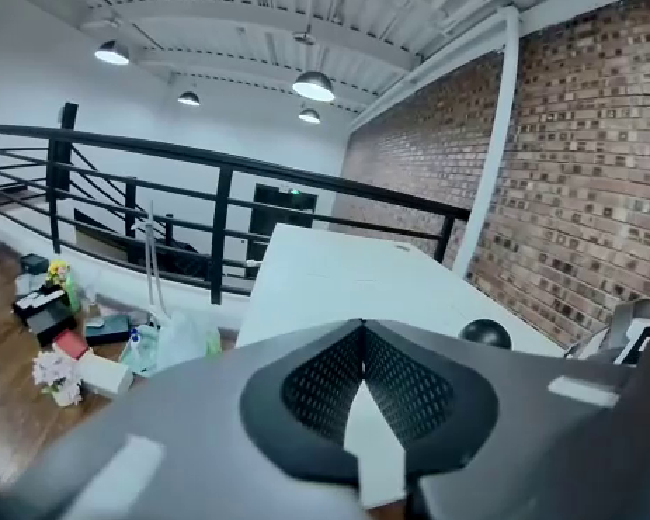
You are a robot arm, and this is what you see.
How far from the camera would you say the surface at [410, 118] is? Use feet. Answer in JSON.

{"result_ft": 7}

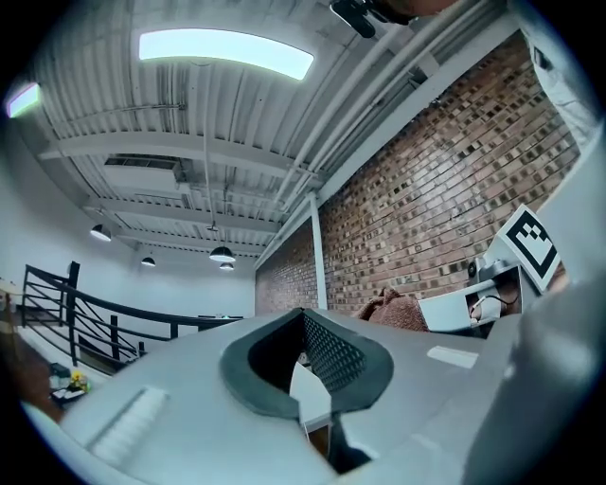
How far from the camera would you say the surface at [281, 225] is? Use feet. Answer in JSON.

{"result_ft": 12}

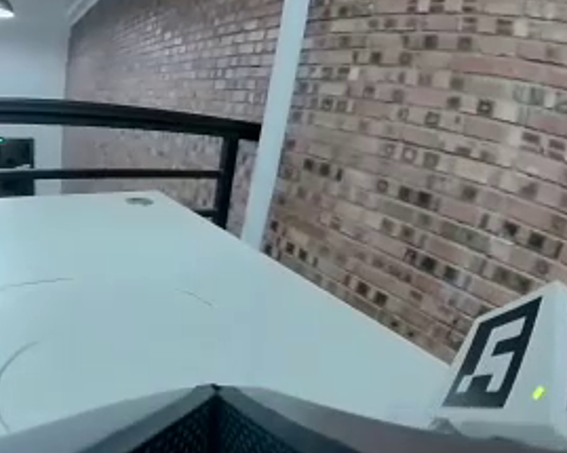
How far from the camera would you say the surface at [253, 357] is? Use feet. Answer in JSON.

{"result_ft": 1}

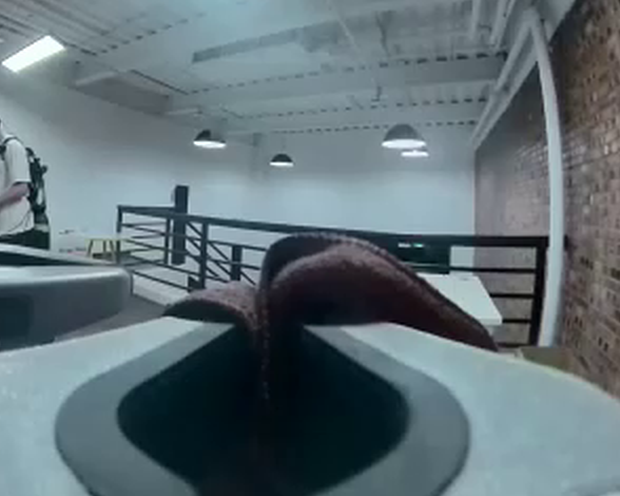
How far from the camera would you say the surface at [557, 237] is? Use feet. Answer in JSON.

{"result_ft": 6}

